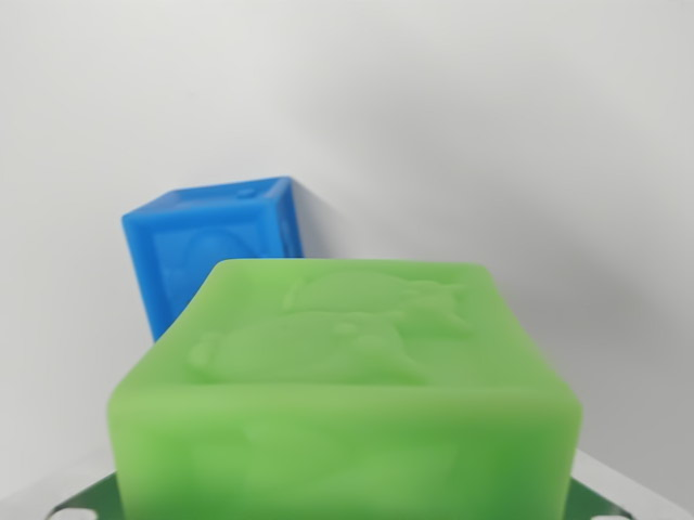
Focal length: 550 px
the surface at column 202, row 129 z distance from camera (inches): 9
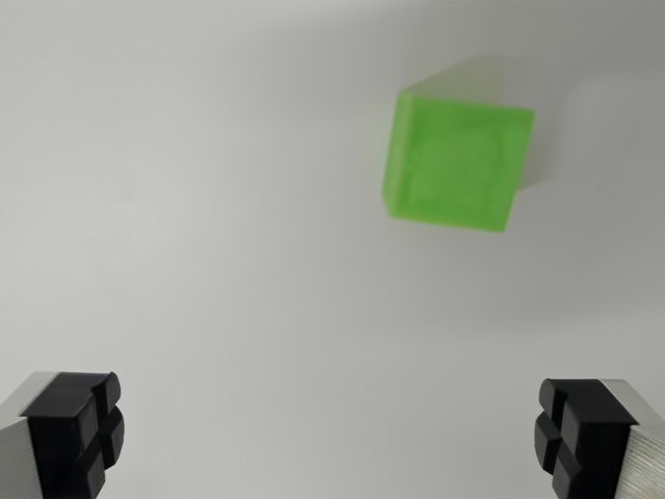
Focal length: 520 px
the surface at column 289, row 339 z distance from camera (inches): 13
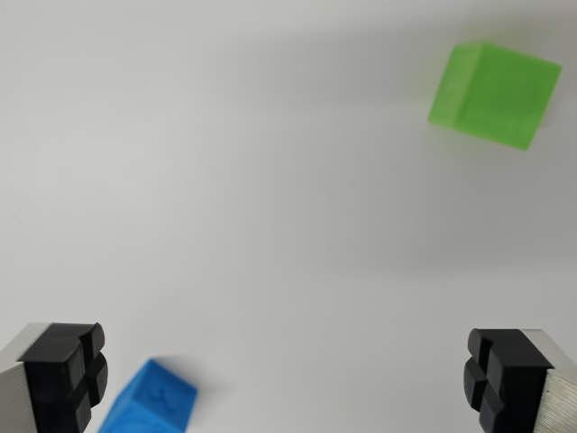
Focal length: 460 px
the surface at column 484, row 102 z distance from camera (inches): 11
